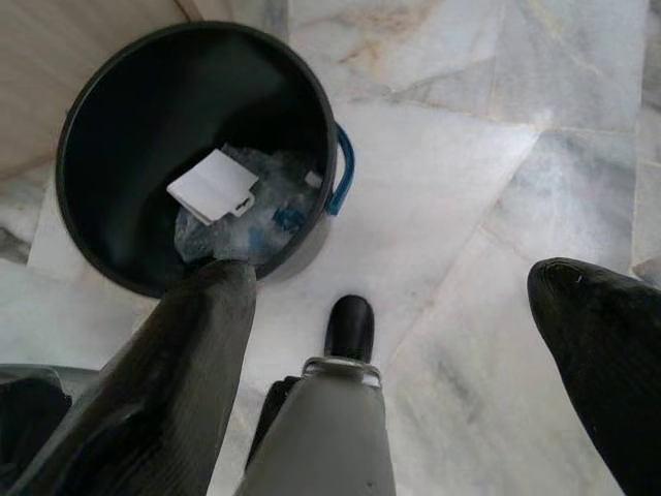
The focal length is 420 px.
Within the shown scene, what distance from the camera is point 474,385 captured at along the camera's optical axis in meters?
0.616

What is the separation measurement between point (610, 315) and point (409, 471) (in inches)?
25.20

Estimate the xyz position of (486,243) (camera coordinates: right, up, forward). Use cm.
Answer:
(23.9, -0.3, 63.5)

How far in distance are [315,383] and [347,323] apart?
0.310 m

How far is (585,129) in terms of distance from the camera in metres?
0.634

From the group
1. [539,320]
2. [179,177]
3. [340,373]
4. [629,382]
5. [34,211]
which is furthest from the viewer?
[34,211]

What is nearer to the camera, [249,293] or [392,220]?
[249,293]

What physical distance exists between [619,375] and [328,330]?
1.838 ft

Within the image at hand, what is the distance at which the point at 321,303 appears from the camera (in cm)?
64.9

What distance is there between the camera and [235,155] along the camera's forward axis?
0.604 metres

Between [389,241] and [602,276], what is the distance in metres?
0.571

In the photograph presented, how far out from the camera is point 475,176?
64.5cm

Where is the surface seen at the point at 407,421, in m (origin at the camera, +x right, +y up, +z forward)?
(0.116, -0.268, 0.621)

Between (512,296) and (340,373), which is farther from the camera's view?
(512,296)

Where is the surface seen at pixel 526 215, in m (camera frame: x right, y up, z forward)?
(0.298, 0.039, 0.634)

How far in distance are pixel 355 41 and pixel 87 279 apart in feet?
1.940

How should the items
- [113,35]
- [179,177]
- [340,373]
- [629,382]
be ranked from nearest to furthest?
1. [629,382]
2. [340,373]
3. [113,35]
4. [179,177]

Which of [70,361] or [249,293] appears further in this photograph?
[70,361]

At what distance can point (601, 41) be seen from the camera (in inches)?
25.18

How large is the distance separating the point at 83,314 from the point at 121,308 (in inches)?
2.70

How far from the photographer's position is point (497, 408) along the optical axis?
611 mm

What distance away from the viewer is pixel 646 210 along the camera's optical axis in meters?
0.619

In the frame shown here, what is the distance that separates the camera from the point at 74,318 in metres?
0.695
